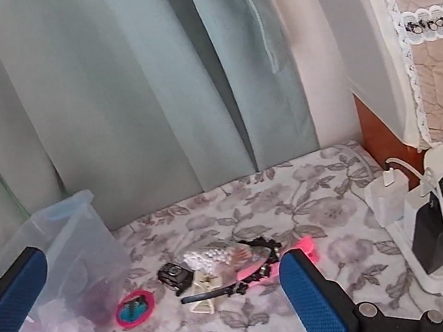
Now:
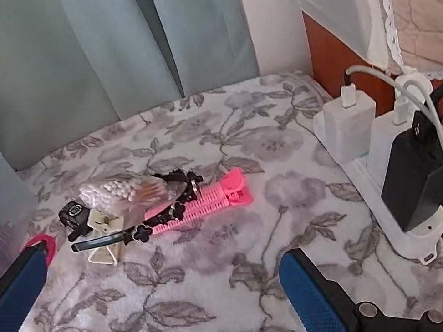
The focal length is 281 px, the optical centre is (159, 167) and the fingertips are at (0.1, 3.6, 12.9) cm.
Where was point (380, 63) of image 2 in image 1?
[413, 143]
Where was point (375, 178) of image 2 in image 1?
[408, 236]
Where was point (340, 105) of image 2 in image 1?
[382, 184]
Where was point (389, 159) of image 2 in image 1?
[415, 223]
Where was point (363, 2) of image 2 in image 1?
[400, 97]
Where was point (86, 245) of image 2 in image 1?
[191, 299]
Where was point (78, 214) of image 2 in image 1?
[179, 274]
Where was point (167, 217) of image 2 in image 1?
[258, 276]
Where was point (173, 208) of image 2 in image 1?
[263, 269]
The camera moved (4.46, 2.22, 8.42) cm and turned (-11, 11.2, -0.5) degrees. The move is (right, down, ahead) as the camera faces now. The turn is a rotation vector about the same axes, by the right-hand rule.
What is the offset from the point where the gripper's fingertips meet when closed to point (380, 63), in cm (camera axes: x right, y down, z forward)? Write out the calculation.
Match in image 1: (413, 143)
Lens distortion: too large to triangulate
Depth ≈ 18.6 cm
Right of the camera ≈ 20.5 cm
Down from the camera ≈ -9.6 cm
Offset = (right, down, depth) - fingertips = (20.5, -9.6, 18.6) - (0.1, 3.6, 12.9) = (20.4, -13.2, 5.7) cm
Is that point where the fingertips would close? no
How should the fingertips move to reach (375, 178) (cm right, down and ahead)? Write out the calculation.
Match in image 1: (408, 236)
Lens distortion: too large to triangulate
Depth ≈ 18.1 cm
Right of the camera ≈ 17.9 cm
Down from the camera ≈ 0.9 cm
Offset = (right, down, depth) - fingertips = (17.9, 0.9, 18.1) - (0.1, 3.6, 12.9) = (17.8, -2.7, 5.2) cm
Is that point where the fingertips would close? no
